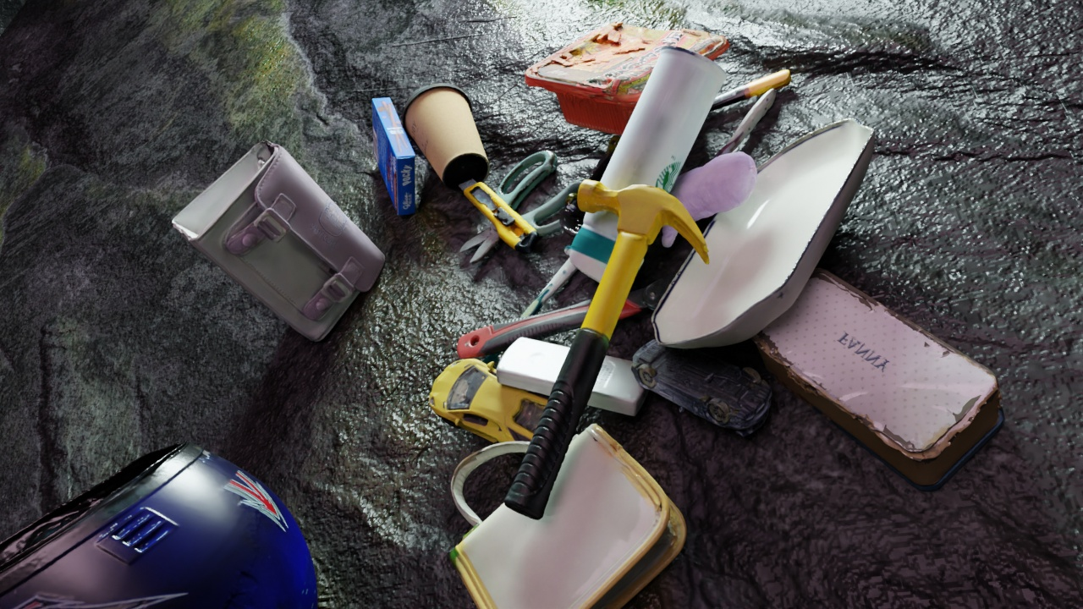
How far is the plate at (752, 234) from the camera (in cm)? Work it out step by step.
Edge pixels: (849, 120), (695, 348)
Actual size parallel to the image plane ≈ 23.4 cm
Size in the image = √((849 - 695)² + (348 - 120)²) = 275 px
Focal length ≈ 780 px
Depth = focal length · actual size / size in the image = 780 · 23.4 / 275 = 66.4 cm
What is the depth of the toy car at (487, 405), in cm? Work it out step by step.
Edge pixels: (436, 378), (538, 422)
Actual size parallel to the image plane ≈ 10.3 cm
Size in the image = √((538 - 436)² + (422 - 378)²) = 111 px
Depth = focal length · actual size / size in the image = 780 · 10.3 / 111 = 72.4 cm
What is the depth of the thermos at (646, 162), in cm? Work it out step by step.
Edge pixels: (698, 54), (589, 277)
Actual size parallel to the image plane ≈ 23.5 cm
Size in the image = √((698 - 589)² + (277 - 54)²) = 248 px
Depth = focal length · actual size / size in the image = 780 · 23.5 / 248 = 73.9 cm
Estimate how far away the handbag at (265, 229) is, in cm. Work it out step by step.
Edge pixels: (218, 178), (348, 308)
Actual size parallel to the image plane ≈ 21.1 cm
Size in the image = √((348 - 218)² + (308 - 178)²) = 184 px
Depth = focal length · actual size / size in the image = 780 · 21.1 / 184 = 89.4 cm
